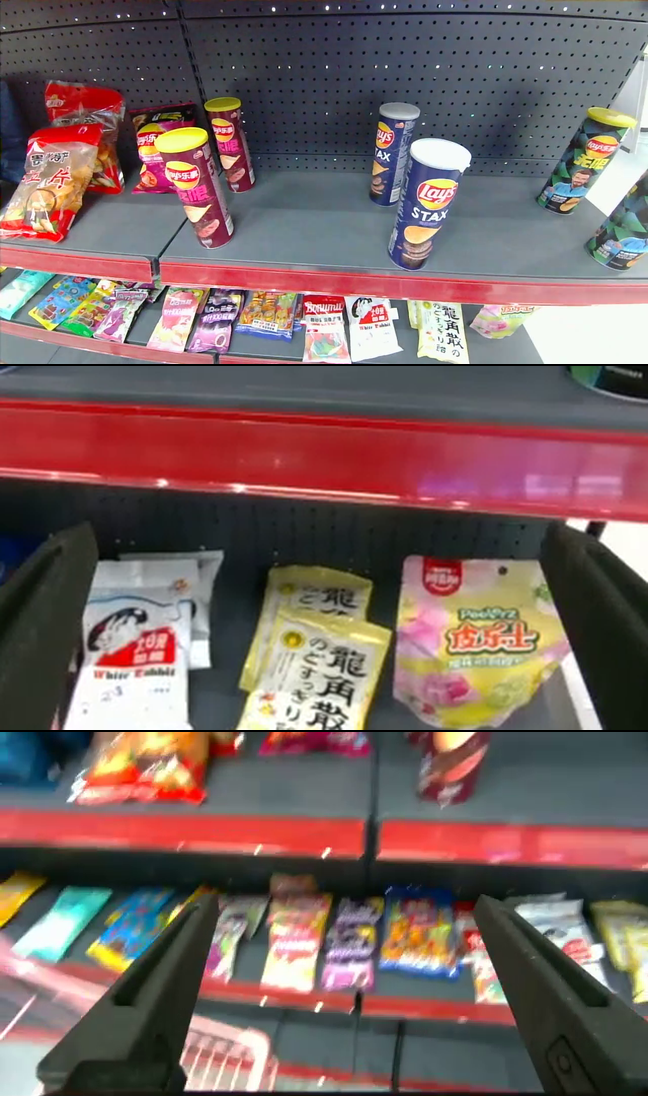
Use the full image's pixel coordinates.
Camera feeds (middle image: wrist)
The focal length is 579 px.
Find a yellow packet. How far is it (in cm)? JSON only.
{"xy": [316, 678], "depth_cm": 63.2}
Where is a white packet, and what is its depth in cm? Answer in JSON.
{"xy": [132, 669], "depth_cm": 63.3}
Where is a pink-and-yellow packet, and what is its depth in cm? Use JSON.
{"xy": [483, 642], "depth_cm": 53.5}
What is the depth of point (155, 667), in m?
0.63
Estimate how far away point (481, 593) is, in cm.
50.8
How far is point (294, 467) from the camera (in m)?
0.28
